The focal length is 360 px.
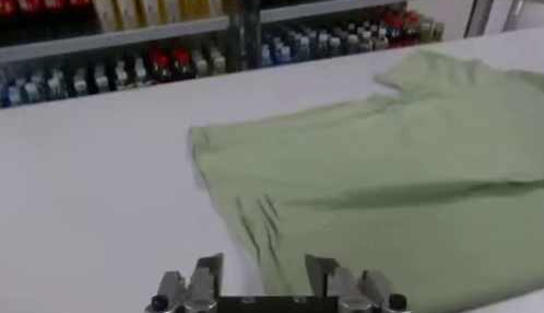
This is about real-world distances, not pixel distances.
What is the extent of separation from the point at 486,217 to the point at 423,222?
0.201 ft

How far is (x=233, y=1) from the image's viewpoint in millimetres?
1218

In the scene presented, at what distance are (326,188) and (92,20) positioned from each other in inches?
43.66

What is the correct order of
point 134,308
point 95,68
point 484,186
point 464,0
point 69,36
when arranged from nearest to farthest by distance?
point 134,308 → point 484,186 → point 69,36 → point 95,68 → point 464,0

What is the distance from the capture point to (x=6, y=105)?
1.16 meters

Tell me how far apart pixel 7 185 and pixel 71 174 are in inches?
2.91

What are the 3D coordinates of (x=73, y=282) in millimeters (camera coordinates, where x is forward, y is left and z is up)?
(290, 170, -108)

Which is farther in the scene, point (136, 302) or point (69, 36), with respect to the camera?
point (69, 36)

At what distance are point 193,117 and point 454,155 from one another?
1.131ft

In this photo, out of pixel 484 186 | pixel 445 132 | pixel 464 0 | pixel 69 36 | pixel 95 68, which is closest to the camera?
pixel 484 186

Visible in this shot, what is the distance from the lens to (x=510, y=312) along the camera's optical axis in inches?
10.75

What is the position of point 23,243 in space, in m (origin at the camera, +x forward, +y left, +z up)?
(0.326, 0.241, -0.084)

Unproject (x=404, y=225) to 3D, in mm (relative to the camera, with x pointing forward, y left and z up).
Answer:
(341, -124, -65)

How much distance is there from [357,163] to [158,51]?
1145 millimetres

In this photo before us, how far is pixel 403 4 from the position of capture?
5.991 ft

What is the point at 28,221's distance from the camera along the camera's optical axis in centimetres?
35.1

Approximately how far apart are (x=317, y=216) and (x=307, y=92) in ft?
0.93

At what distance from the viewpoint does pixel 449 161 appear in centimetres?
42.0

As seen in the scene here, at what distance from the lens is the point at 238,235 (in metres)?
0.34

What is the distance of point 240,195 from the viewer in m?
0.38

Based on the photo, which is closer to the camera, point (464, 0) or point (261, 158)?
point (261, 158)

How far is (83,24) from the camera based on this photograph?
1.15 metres
